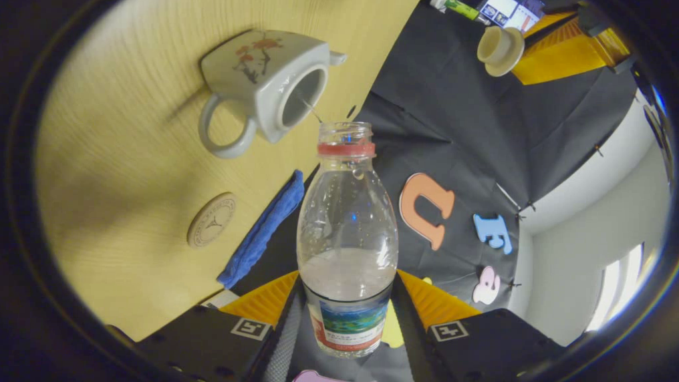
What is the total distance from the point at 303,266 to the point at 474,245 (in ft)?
3.165

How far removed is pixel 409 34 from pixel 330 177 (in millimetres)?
1129

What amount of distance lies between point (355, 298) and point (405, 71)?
99.2cm

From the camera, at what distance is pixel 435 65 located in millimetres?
769

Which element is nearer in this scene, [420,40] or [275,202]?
[275,202]

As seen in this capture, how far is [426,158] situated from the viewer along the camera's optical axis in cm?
85.7

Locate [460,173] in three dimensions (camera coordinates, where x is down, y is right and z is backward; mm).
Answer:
(-88, 591, -926)

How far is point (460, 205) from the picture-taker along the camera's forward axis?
2.811 feet

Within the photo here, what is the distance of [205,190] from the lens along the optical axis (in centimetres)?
20.0

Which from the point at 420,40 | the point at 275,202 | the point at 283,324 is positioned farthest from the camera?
the point at 420,40

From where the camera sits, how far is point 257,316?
0.266 feet

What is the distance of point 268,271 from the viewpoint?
1.703 ft

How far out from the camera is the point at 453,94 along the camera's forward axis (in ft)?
2.618

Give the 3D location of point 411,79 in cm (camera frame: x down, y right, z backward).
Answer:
(-55.6, 31.3, -79.2)

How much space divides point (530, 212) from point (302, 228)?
5.624 ft

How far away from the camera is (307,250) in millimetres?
106

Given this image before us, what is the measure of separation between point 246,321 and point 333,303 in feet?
0.157

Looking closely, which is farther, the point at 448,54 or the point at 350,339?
the point at 448,54

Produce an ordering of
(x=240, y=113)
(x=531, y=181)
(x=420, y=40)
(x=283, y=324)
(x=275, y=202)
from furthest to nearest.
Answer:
(x=531, y=181)
(x=420, y=40)
(x=275, y=202)
(x=240, y=113)
(x=283, y=324)

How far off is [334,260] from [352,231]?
1.9 cm

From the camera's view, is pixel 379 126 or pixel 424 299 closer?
pixel 424 299

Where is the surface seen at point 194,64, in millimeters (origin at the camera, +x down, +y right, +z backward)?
(-85, -91, -86)

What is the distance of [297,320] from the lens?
0.102m
